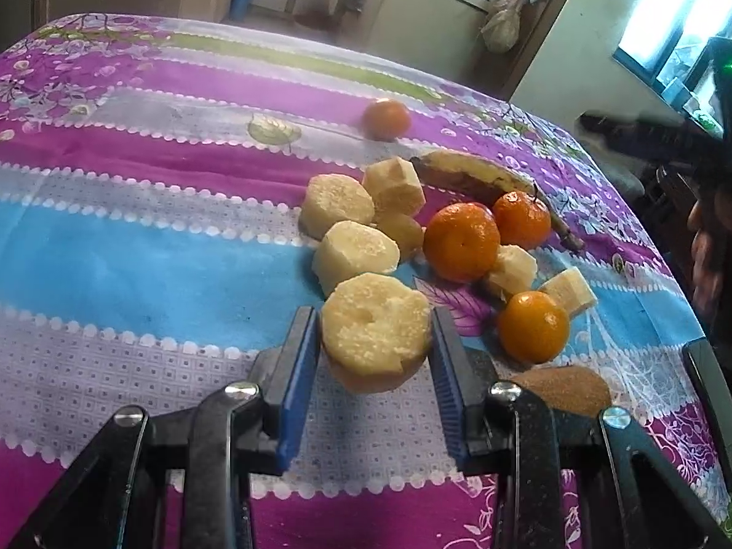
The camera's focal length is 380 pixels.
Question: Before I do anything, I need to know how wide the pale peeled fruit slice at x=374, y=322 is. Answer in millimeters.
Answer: approximately 31 millimeters

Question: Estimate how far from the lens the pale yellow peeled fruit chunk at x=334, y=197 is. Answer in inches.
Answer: approximately 7.6 inches

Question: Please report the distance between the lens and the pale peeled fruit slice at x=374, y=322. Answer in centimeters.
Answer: approximately 10.9 centimeters

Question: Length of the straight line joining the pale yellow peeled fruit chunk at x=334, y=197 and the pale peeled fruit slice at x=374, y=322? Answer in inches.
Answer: approximately 3.8 inches

